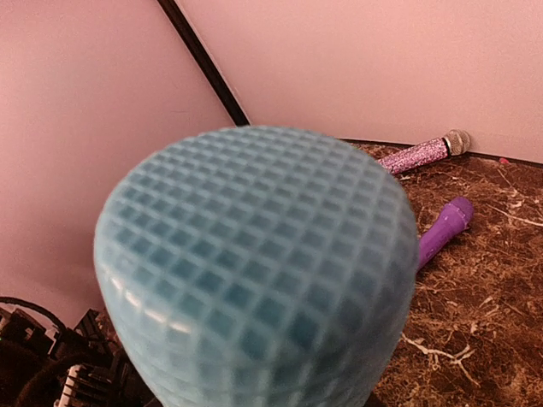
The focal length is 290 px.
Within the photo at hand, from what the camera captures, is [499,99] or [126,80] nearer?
[499,99]

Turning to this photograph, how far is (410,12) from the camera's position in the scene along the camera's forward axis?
37.7 centimetres

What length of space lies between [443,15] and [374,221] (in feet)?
1.61

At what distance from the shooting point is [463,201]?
0.37 metres

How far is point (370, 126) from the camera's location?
0.63 metres

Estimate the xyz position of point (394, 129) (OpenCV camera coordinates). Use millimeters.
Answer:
(269, -161, 590)

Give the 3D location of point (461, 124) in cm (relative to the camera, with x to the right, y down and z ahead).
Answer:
(36.5, -15.2, 46.9)

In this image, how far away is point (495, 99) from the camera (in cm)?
38.5

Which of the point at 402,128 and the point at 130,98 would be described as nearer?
the point at 402,128

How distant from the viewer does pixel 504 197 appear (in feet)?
1.25

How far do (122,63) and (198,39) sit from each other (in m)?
0.23

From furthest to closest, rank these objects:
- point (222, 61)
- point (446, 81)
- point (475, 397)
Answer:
1. point (222, 61)
2. point (446, 81)
3. point (475, 397)

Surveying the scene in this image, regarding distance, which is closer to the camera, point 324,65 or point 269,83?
point 324,65

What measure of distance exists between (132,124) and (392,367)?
74.9 centimetres

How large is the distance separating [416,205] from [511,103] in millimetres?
260

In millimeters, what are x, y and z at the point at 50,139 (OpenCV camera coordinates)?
(-509, -149, 534)

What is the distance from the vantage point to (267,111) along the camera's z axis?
2.673 ft

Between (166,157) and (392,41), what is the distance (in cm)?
52.8

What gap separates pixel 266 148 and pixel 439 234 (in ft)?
1.28

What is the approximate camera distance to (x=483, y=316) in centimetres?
29.1

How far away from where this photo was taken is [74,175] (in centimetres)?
59.2

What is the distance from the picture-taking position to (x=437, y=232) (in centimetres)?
37.1

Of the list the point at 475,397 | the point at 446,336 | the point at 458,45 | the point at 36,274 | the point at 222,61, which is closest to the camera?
the point at 475,397
